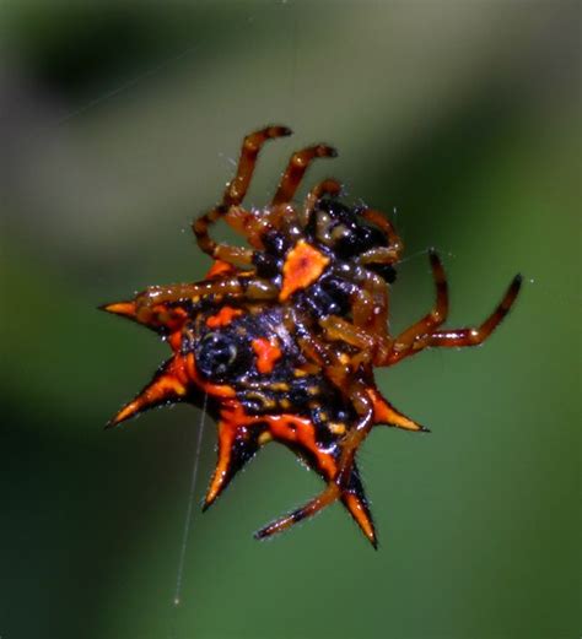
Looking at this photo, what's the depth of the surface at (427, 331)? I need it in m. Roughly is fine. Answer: About 0.06 m.
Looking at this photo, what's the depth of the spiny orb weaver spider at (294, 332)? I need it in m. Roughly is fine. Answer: About 0.06 m.
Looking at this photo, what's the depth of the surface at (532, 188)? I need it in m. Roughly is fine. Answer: About 0.07 m.
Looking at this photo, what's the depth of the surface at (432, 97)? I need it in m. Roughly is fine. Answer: About 0.07 m.
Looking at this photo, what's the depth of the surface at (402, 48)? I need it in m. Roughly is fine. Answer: About 0.07 m.
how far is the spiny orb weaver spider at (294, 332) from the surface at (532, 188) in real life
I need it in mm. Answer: About 15 mm.
